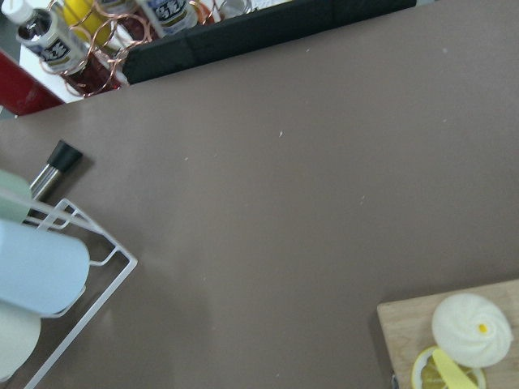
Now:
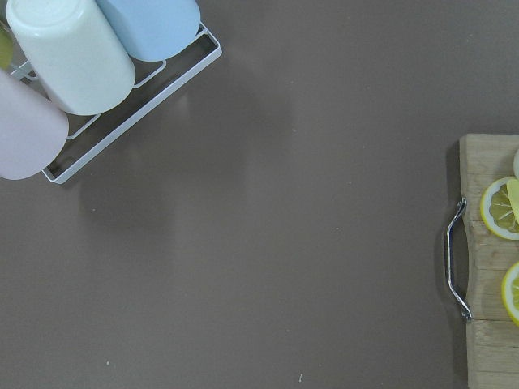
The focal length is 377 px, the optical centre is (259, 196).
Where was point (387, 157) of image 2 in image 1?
[309, 340]
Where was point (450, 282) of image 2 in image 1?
out of view
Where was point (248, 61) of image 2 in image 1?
[162, 264]
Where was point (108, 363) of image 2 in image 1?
out of view
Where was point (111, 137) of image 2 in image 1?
[45, 368]
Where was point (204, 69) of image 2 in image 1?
[124, 280]
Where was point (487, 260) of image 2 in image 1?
out of view
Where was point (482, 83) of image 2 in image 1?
[387, 242]
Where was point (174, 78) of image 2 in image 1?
[98, 295]
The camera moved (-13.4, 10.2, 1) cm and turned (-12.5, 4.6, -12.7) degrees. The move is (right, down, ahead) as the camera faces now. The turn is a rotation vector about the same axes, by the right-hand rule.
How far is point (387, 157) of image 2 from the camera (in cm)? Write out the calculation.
Match in image 1: (309, 340)
Lens distortion: small
Without the rotation = (309, 340) rotated by (12.5, -4.6, 12.7) degrees = (255, 255)
Shift in x = 255 - 387 = -132 px
Pixels from centre = 255 - 259 = -4 px
Depth = (focal length * move right - pixels from centre * move ahead) / shift = (377 * (-13.4) - (-4) * 1) / (-132) = (-5051.8 - (-4)) / (-132) = -5047.8 / (-132) = 38.2 cm
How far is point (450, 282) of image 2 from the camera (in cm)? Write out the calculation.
Match in image 1: out of view, so can't triangulate
Depth ≈ 36.2 cm
